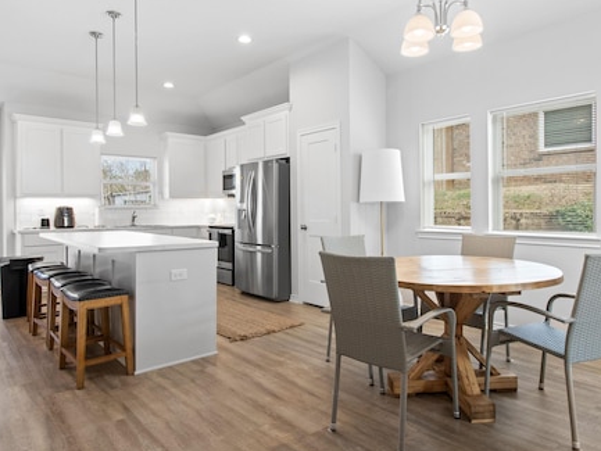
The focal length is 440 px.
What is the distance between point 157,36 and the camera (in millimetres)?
4859

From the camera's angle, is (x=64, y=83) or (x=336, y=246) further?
(x=64, y=83)

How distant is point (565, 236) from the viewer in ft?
11.7

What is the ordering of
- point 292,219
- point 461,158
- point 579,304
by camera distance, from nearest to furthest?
point 579,304 → point 461,158 → point 292,219

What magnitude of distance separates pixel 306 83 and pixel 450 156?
1901 millimetres

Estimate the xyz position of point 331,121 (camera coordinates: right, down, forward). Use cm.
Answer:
(35, -115, 486)

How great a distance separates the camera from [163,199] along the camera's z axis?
24.7ft

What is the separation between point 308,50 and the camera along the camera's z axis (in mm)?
5109

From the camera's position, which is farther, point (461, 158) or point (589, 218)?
point (461, 158)

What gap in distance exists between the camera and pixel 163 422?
239 centimetres

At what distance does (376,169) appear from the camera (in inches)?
174

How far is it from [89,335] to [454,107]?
13.2 ft

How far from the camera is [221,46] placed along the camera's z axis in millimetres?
5150

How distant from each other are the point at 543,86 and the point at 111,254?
3.87 m

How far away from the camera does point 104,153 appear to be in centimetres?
698

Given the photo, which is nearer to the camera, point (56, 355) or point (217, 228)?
point (56, 355)

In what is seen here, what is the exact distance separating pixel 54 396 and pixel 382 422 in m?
1.99

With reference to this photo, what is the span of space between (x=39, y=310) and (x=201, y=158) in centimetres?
383

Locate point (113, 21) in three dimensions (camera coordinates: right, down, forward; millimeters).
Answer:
(-1855, -2031, 4491)

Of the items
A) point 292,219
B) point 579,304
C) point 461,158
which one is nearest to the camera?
point 579,304

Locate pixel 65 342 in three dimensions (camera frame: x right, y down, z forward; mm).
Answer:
(-1753, 876, 3371)

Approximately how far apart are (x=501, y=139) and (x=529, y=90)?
19.3 inches

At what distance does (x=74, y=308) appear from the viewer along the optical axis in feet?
9.68
